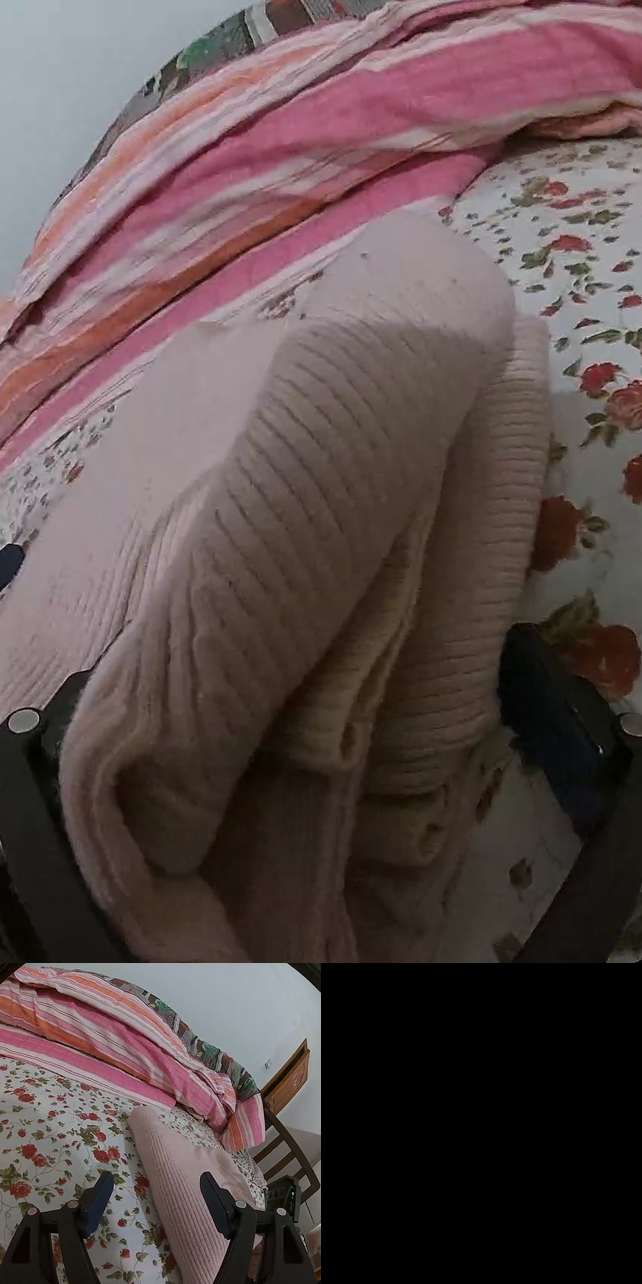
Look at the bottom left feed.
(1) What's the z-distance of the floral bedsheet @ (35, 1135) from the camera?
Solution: ~12.9 centimeters
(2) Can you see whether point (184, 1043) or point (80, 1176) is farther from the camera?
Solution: point (184, 1043)
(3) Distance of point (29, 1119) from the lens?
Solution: ~13.6 centimeters
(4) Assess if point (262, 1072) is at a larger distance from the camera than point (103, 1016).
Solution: yes
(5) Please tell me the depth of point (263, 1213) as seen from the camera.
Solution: ~6.1 centimeters
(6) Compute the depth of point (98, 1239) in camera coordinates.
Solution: ~9.6 centimeters
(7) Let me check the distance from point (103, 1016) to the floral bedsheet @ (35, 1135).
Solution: ~29.9 centimeters
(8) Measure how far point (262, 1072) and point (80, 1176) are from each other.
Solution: ~154.2 centimeters
